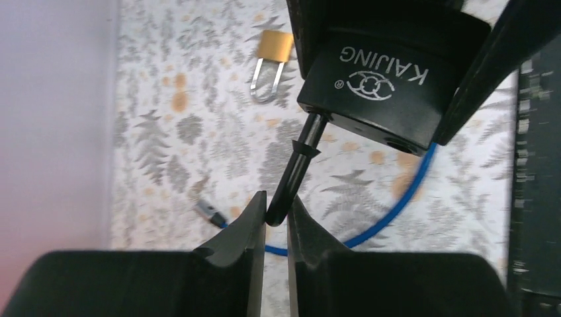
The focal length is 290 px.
How far ahead of the fingertips, in the direction they point, is the brass padlock at (x=277, y=41)?

Approx. 0.35 m

